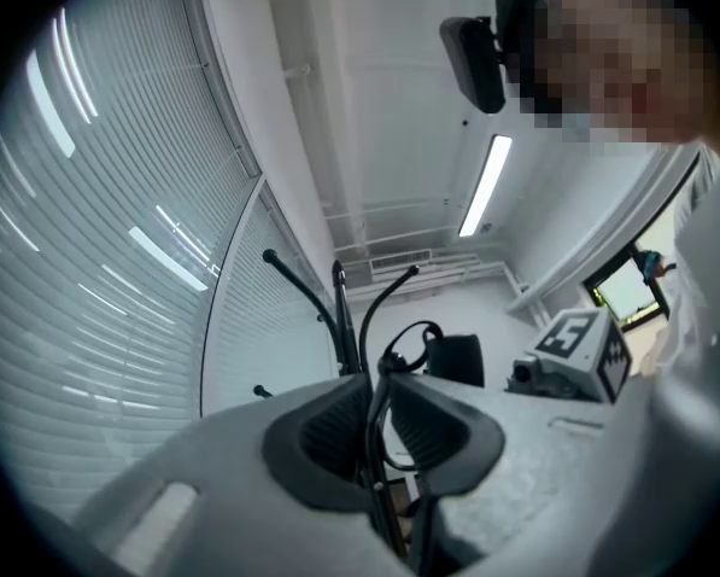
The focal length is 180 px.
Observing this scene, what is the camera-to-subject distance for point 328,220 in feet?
8.293

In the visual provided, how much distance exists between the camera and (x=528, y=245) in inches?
88.80

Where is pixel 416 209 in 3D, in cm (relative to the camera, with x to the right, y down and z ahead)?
(84.2, -118.7, 251.2)

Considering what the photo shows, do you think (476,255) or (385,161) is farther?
(476,255)

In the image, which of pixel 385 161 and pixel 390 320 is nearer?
pixel 385 161

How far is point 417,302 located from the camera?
120.01 inches

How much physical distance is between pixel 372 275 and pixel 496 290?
2.338 meters

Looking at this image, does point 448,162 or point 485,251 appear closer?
point 448,162

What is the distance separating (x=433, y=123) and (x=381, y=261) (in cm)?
217.7

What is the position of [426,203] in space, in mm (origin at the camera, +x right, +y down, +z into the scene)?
(972, -1260, 2435)

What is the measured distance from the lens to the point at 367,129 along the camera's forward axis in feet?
5.258

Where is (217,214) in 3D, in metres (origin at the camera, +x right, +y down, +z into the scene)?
(-0.582, -0.299, 0.608)

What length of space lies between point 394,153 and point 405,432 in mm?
2467

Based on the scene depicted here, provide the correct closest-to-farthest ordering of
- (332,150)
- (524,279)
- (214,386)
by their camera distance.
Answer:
(214,386)
(332,150)
(524,279)

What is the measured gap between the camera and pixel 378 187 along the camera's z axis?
2.204m

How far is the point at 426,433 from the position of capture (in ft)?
0.227

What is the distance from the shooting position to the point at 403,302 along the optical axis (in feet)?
10.171

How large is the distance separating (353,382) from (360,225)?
2714mm

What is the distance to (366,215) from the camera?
2.539 meters

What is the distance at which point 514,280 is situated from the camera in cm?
260.2

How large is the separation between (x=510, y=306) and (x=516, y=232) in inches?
51.14

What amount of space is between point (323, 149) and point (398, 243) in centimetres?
186.0

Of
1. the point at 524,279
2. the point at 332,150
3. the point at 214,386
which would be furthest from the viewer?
the point at 524,279
